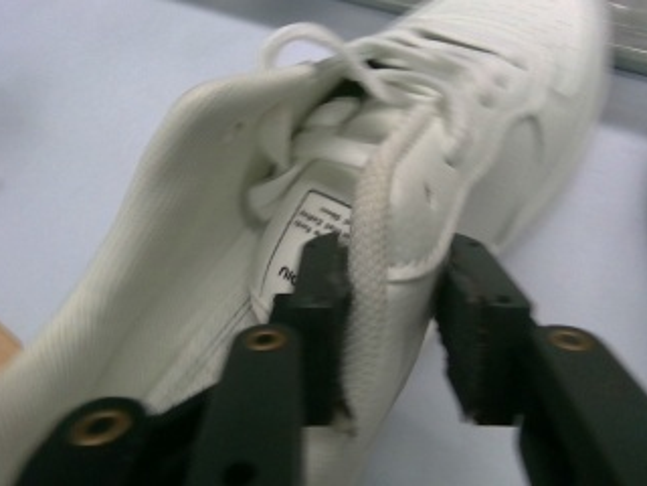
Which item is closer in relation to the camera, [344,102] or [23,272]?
[344,102]

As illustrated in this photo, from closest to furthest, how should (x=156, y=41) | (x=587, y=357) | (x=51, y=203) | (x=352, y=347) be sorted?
(x=587, y=357)
(x=352, y=347)
(x=51, y=203)
(x=156, y=41)

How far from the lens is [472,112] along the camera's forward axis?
0.113 meters

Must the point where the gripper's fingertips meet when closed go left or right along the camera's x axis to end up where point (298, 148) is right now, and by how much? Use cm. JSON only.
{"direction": "left", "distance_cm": 2.4}

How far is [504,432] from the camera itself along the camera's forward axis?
149 millimetres

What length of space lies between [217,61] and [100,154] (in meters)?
0.089

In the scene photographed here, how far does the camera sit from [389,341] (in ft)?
0.289

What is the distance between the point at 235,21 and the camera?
0.294m

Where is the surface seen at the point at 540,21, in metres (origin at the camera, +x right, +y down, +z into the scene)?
(0.077, -0.078, 0.150)

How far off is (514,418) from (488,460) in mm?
85

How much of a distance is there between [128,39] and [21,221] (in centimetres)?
14.4

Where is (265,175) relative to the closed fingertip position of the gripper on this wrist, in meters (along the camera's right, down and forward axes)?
(-0.034, -0.028, 0.032)

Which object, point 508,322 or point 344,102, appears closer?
point 508,322

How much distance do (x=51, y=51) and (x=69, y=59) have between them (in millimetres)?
22

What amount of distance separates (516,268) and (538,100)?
2.80 inches

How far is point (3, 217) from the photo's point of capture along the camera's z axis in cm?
24.4

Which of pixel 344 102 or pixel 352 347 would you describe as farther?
pixel 344 102

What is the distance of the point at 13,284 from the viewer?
8.70 inches

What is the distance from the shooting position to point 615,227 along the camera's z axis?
6.91 inches

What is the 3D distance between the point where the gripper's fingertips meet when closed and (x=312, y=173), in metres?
0.044

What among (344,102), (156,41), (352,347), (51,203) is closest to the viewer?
(352,347)

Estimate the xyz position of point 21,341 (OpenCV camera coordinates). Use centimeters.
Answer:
(-13.5, 4.4, 20.5)

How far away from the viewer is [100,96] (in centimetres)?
28.0

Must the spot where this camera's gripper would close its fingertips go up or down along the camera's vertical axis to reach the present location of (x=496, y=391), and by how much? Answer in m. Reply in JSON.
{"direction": "down", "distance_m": 0.020}

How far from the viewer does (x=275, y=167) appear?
0.466 feet

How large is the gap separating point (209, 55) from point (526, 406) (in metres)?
0.276

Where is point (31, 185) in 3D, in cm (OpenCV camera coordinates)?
(-16.1, -3.2, 25.2)
